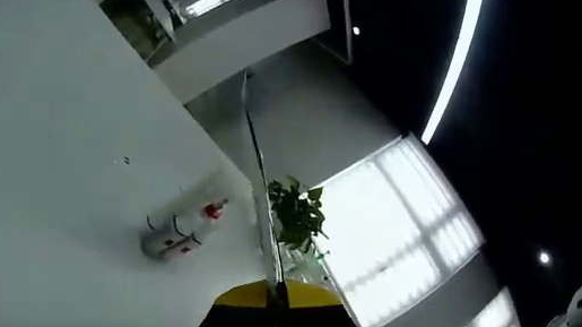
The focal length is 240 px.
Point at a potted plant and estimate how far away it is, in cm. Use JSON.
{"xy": [294, 213], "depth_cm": 110.9}
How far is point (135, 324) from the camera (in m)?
0.220
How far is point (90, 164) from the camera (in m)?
0.298
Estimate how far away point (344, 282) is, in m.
2.226
